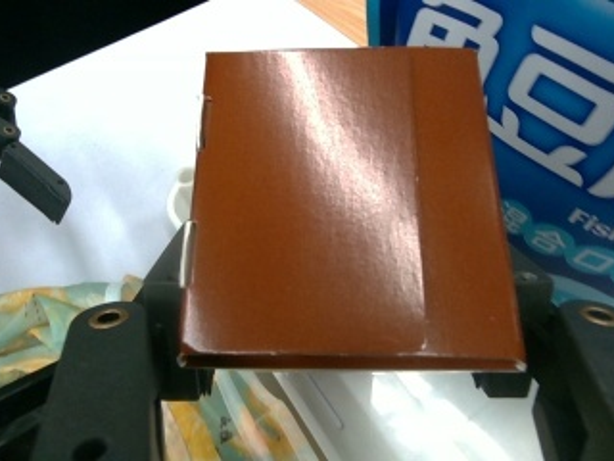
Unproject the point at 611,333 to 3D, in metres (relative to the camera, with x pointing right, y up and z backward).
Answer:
(0.049, -0.016, -0.066)

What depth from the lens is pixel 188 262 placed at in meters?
0.075

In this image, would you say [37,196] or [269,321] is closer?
[269,321]

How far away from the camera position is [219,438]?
0.181 meters

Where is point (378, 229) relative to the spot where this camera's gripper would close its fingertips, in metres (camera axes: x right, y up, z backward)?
(0.004, 0.007, 0.036)

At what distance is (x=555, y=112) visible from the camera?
0.417 ft

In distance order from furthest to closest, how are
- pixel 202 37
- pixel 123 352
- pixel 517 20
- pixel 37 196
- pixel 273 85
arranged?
1. pixel 202 37
2. pixel 37 196
3. pixel 517 20
4. pixel 273 85
5. pixel 123 352

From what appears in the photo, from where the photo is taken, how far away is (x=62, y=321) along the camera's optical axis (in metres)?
0.204

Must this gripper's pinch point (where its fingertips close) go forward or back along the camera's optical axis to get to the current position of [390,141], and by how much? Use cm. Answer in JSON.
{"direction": "back", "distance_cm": 2.9}

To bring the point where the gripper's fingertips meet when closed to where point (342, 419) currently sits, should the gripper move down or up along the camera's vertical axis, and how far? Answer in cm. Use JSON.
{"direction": "down", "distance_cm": 9.2}

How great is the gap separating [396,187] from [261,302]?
0.033 m

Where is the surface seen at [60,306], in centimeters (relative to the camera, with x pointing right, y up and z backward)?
(-12.3, -3.8, -20.6)

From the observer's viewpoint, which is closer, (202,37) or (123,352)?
(123,352)

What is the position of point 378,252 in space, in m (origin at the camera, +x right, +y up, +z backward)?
(0.013, -0.004, -0.074)

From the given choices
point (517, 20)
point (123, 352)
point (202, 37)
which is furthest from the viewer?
point (202, 37)

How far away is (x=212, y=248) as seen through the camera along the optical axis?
7.6cm

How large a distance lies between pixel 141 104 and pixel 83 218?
12.2cm

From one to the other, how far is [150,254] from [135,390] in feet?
0.810

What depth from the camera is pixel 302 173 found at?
0.266 ft

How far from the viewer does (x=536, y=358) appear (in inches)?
3.02

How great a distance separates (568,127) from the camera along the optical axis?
0.413 feet

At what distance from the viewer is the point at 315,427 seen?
190 mm

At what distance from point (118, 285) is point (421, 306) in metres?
0.179

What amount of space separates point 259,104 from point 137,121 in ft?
1.032

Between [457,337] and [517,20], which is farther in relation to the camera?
[517,20]

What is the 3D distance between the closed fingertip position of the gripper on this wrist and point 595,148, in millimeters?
83

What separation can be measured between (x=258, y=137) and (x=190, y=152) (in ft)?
0.881
